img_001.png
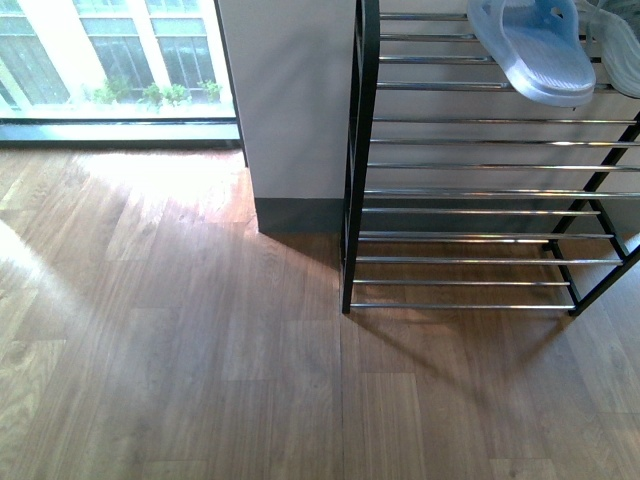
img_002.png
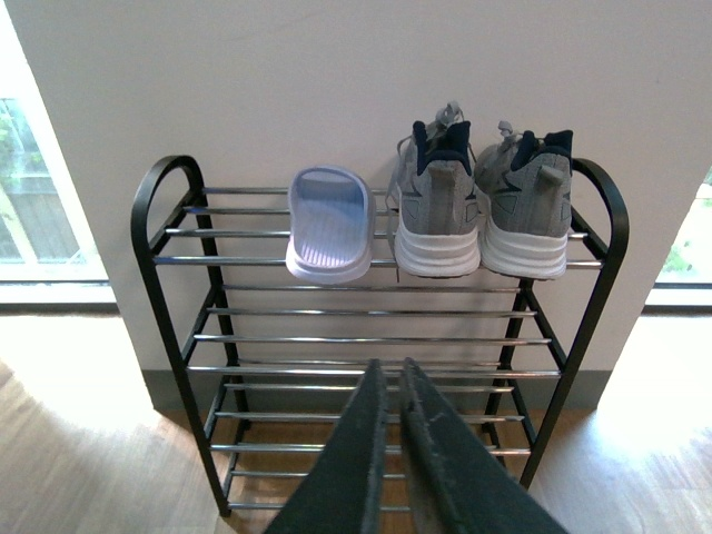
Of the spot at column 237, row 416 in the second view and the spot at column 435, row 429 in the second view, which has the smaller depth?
The spot at column 435, row 429 in the second view.
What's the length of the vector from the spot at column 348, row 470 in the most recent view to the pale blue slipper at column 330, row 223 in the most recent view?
0.422 meters.
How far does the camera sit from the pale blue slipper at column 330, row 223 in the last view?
0.479 meters.
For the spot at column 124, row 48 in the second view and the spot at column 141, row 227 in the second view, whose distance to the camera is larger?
The spot at column 124, row 48 in the second view.
